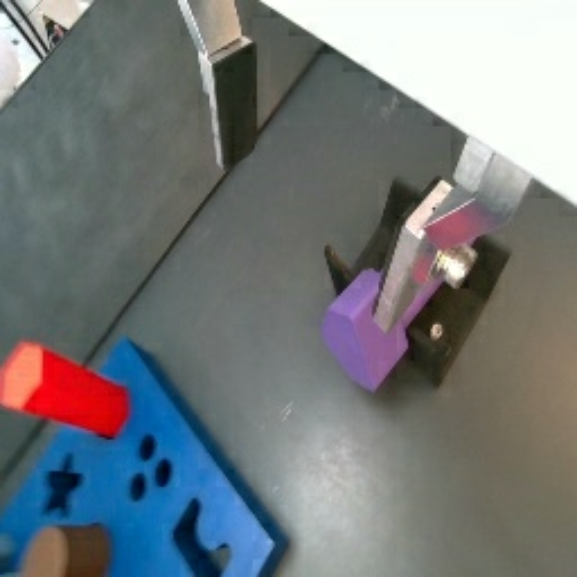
Input: Of the spot at (282, 291) and the spot at (560, 382), which lies nearer to the camera?
Output: the spot at (560, 382)
Input: Is the camera more than 600 millimetres away from the blue board near (136, 485)? Write 1 for yes and 0 for no.
Output: 0
Input: How much distance separates the camera from the spot at (427, 393), in mm?
Output: 321 millimetres
Input: Depth order question: does the spot at (519, 411) come after the spot at (395, 291) going away from the camera? Write 1 for yes and 0 for no.
Output: 1
